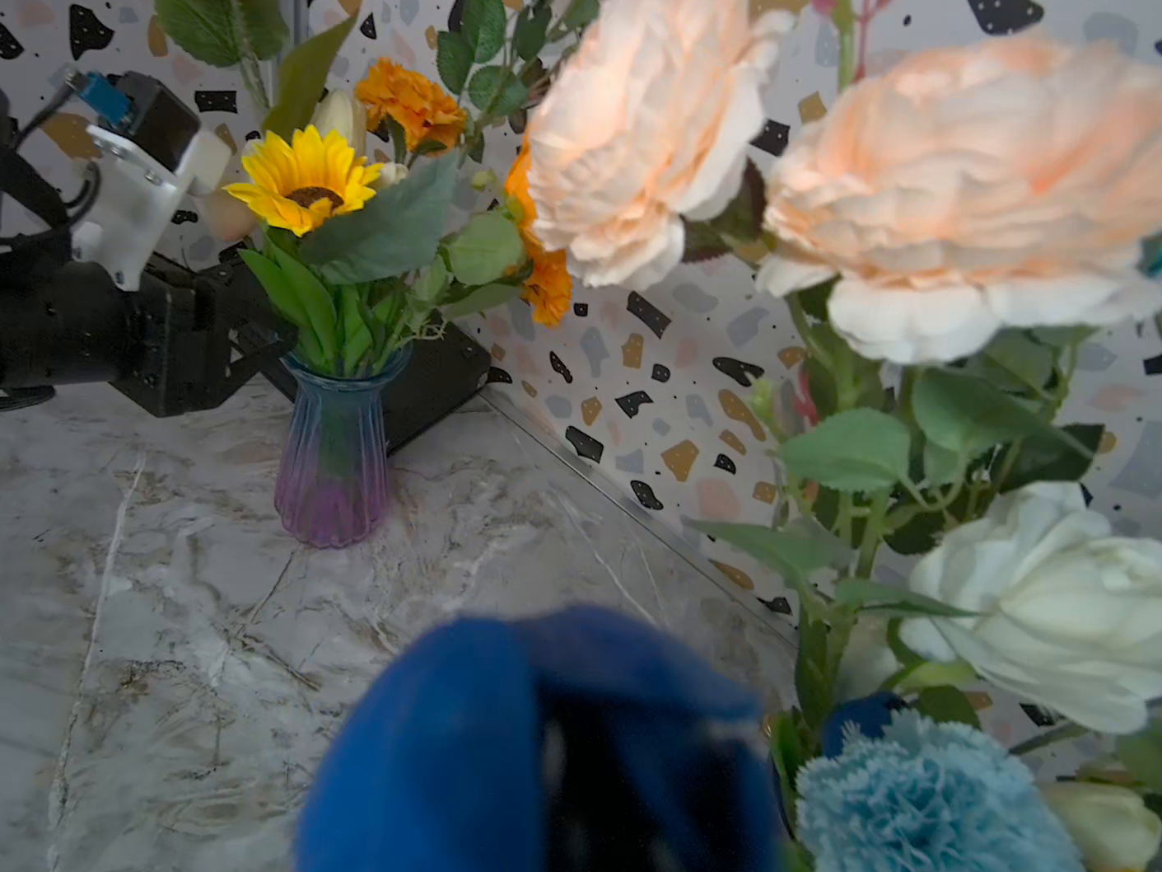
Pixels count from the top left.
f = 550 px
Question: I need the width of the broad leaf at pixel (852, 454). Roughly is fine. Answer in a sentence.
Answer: Width-wise, the broad leaf at pixel (852, 454) comes in at 25mm.

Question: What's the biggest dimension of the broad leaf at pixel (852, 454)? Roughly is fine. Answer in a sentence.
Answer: The length of the broad leaf at pixel (852, 454) is about 37mm.

